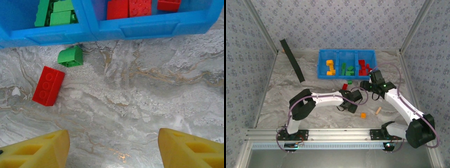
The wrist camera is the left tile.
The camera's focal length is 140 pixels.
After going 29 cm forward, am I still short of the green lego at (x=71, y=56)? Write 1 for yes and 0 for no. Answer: 0
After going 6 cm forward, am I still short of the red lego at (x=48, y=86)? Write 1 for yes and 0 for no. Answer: 1
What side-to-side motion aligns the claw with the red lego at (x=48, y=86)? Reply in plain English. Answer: Relative to the jaws, the side-to-side position of the red lego at (x=48, y=86) is 4.4 in to the left.
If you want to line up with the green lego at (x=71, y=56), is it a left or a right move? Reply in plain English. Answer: Measured against the claw, the green lego at (x=71, y=56) lies left.
